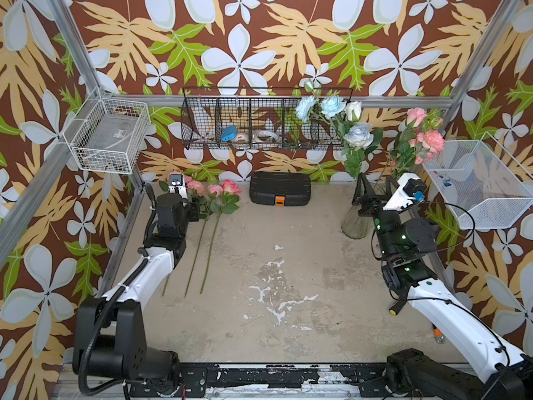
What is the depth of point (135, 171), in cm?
120.8
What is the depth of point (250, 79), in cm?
90.9
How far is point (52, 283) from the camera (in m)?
0.738
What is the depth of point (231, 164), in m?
1.191
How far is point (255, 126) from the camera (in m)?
1.013
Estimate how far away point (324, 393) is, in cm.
74.6
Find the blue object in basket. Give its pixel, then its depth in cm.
(228, 133), 96.4 cm
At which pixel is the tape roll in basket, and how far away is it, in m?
(264, 135), 0.998 m
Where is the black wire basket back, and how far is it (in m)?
(224, 118), 0.991 m
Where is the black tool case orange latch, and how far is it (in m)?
(279, 189), 1.150 m
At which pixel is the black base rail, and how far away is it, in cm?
(189, 381), 75.3 cm
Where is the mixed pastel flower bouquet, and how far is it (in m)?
(357, 137), 0.787 m
